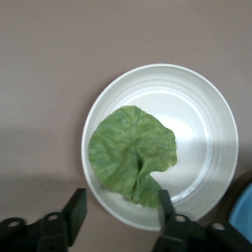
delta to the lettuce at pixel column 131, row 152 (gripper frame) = 0.5 cm to the right, 2.7 cm up and 7.8 cm forward.
